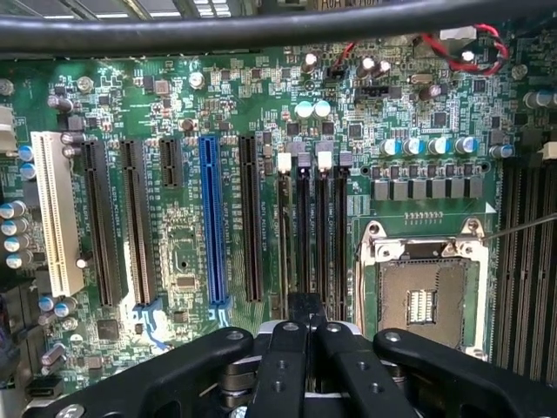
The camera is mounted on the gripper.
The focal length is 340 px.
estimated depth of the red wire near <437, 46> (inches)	6.7
